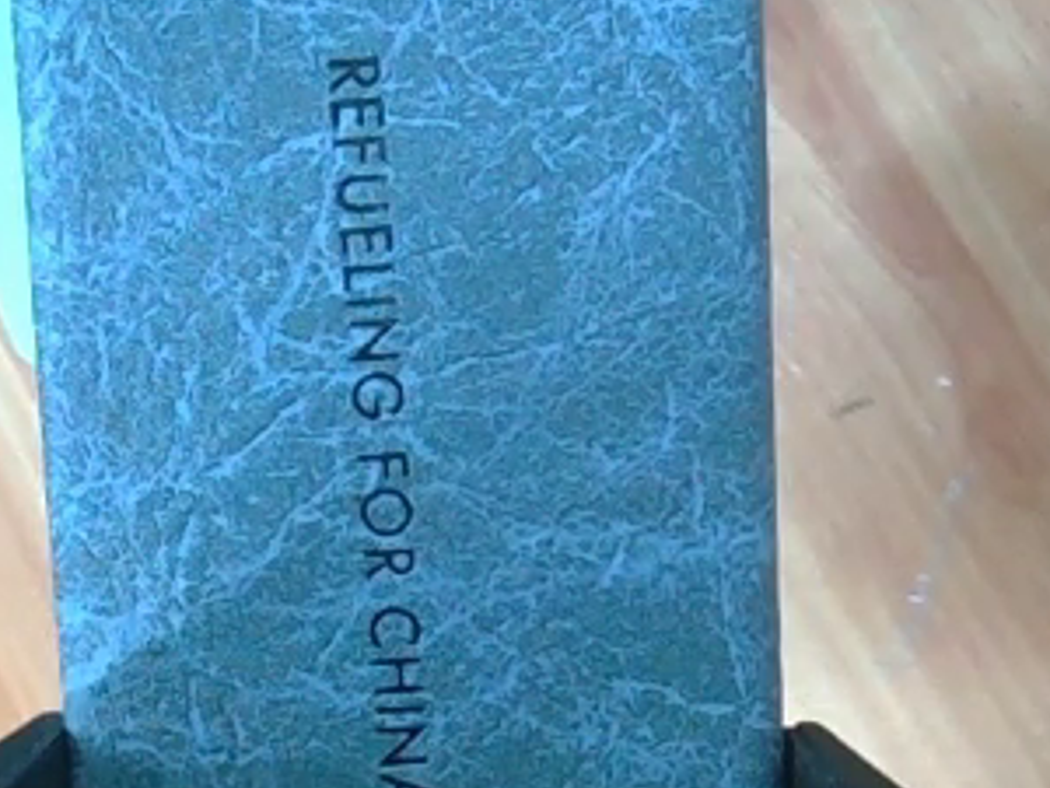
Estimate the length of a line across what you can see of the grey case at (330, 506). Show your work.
Real size ≈ 6.2 cm
Endpoints: (54, 514), (772, 494)
Apparent size = √((772 - 54)² + (514 - 494)²) = 718 px
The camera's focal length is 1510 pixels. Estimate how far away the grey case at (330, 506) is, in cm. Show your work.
Depth = focal length · real size / apparent size = 1510 · 6.2 / 718 = 13.0 cm
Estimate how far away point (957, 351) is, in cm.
27.0
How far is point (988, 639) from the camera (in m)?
0.272
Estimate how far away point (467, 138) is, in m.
0.126
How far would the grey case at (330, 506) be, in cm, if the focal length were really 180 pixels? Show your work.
Depth = focal length · real size / apparent size = 180 · 6.2 / 718 = 1.6 cm
